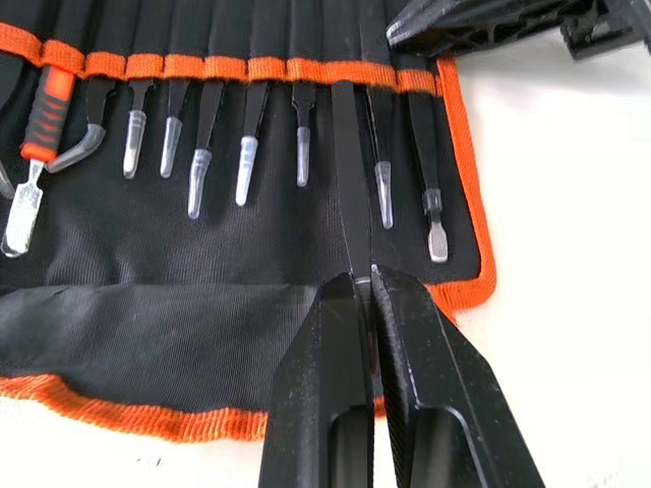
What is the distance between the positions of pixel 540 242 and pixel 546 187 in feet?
0.08

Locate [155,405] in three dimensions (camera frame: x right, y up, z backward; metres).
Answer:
(-0.049, -0.047, -0.114)

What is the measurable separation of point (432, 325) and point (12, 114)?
15.2 cm

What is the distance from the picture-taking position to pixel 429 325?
70 millimetres

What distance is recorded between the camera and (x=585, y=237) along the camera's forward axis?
0.16 metres

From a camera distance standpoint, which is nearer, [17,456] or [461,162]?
[17,456]

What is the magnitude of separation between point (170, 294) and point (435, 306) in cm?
8.8

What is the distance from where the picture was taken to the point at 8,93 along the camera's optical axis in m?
0.13

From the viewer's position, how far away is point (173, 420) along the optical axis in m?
0.11

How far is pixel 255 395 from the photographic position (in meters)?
0.12

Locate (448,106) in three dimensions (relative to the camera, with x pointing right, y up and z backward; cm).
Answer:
(5.1, 5.7, -16.7)

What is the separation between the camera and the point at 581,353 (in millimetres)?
147

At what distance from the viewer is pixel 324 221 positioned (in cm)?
14.5

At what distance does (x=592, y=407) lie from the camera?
13.9cm

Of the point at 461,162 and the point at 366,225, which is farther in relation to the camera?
the point at 461,162

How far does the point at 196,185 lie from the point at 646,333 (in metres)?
0.18

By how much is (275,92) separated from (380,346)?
115 millimetres

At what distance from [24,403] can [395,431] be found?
11.5cm

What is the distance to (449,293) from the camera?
0.14 meters

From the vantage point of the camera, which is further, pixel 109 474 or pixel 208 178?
pixel 208 178

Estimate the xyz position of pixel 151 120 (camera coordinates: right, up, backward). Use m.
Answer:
(-0.065, 0.045, -0.147)
